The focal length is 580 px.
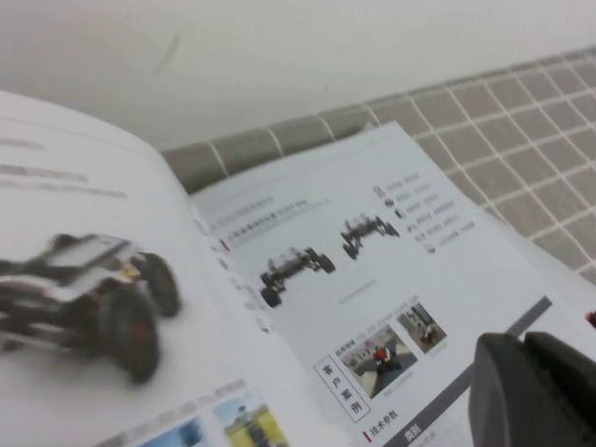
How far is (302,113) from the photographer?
1.737 feet

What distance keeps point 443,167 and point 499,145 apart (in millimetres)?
87

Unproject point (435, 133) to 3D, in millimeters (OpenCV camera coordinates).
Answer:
(144, -94, 611)

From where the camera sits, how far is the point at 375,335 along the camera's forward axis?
1.337 ft

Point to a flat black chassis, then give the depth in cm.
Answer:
[296,268], 42.8 cm

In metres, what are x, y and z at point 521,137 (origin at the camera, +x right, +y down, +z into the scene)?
(0.244, -0.094, 0.641)

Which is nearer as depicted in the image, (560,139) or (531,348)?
(531,348)

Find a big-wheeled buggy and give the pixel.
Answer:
(83, 299)

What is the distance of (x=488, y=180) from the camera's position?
58.0cm

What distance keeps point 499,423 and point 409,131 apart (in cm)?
52.8

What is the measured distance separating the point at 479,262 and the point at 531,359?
408 mm

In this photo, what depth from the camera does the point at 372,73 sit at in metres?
0.547

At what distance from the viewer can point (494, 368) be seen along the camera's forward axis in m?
0.097

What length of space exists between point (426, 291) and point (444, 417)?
0.334 ft

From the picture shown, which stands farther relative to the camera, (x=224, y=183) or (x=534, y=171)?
(x=534, y=171)

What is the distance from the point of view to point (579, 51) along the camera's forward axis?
793 millimetres

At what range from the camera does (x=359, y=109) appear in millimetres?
569

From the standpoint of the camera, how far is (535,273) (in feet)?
1.637

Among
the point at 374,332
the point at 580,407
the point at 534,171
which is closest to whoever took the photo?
the point at 580,407
